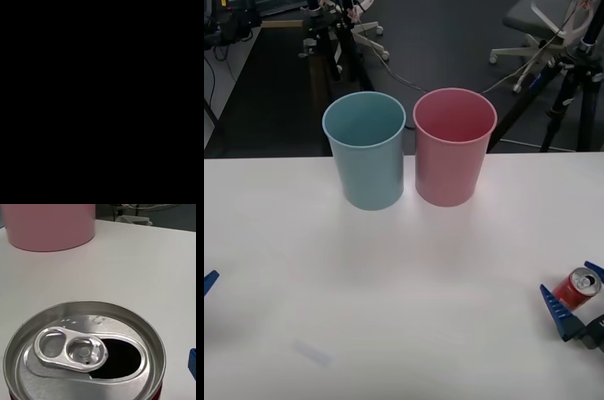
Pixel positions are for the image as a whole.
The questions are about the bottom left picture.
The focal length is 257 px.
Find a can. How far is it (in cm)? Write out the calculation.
Pixel: (86, 389)
Edge pixels: (10, 397), (159, 397)
Span in the image = 159 - 10 = 149 px
Real span ≈ 4.4 cm
Distance = focal length * real span / span in the image = 257 * 4.4 / 149 = 7.6 cm
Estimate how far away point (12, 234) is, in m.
0.390
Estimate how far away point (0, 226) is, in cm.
47.2
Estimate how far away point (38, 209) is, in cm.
34.7
